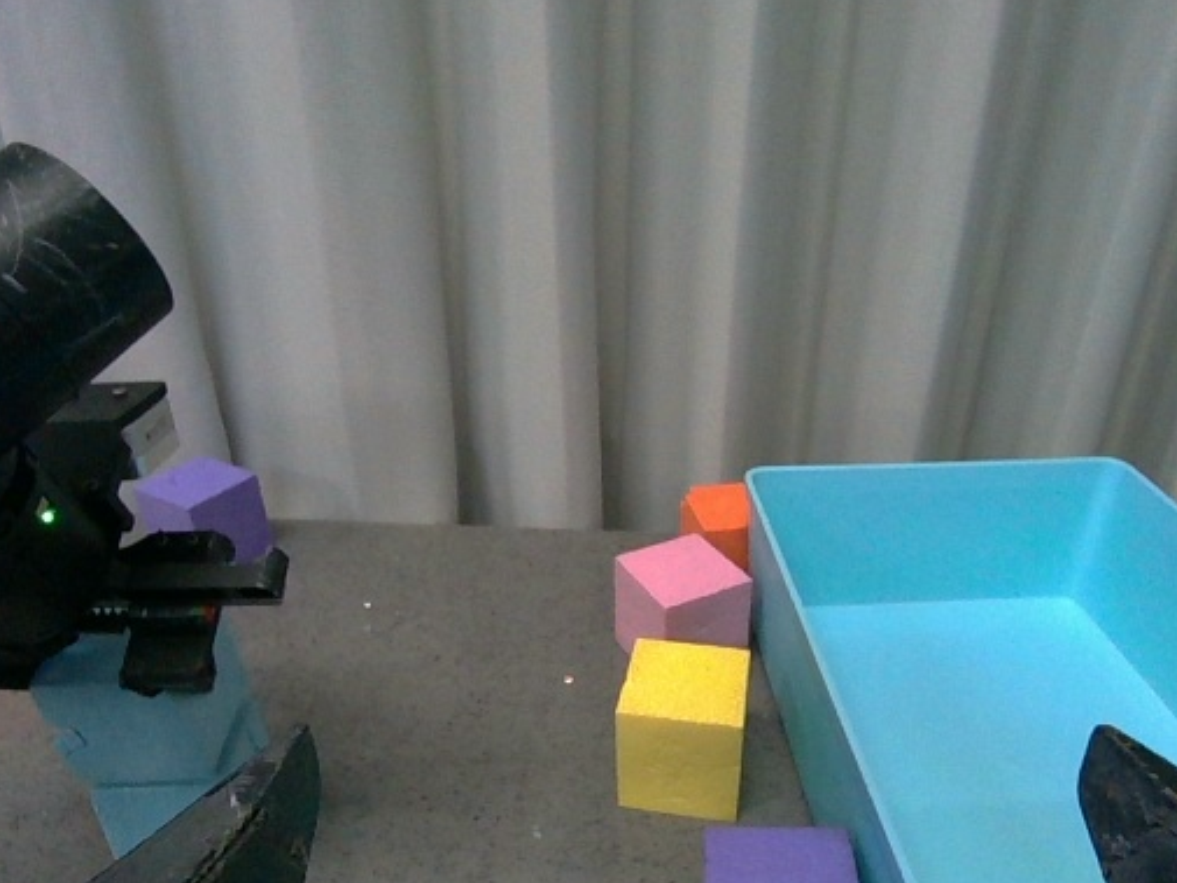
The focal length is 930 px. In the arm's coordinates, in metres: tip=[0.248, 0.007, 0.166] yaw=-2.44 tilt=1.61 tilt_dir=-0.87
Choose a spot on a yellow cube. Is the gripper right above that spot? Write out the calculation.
Yellow cube: at (684, 700)
Going straight down, the gripper lands: below the image
Gap right in the image ≈ 0.021 m
Gap up in the image ≈ 0.278 m
Image right, in the arm's axes = (cos(yaw), sin(yaw)) = (cos(-2.44), sin(-2.44)) = (-0.764, -0.645)
Image up, in the arm's axes = (-sin(yaw), cos(yaw)) = (0.645, -0.764)
Move = gap right × image right + gap up × image up = 0.021 × (-0.764, -0.645) + 0.278 × (0.645, -0.764) = (0.163, -0.226) m
New position = tip + move = (0.248, 0.007) + (0.163, -0.226) = (0.411, -0.219) m
Distance to move = √(0.163² + (-0.226)²) = 0.279 m
Lined up (within 0.02 m)? 0.279 ≥ 0.02, so no
